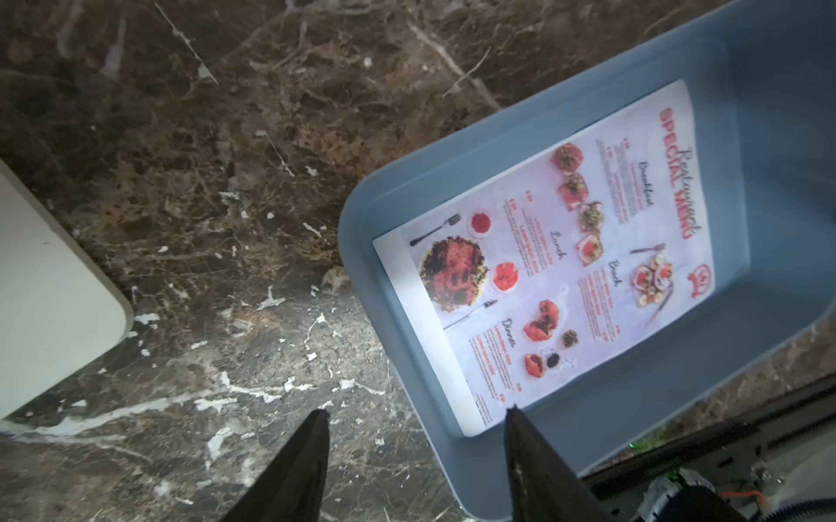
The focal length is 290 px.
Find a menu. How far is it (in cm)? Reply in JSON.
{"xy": [544, 270], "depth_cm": 17.7}
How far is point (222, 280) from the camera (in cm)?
14.7
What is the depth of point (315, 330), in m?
0.16
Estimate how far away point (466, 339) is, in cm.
17.5
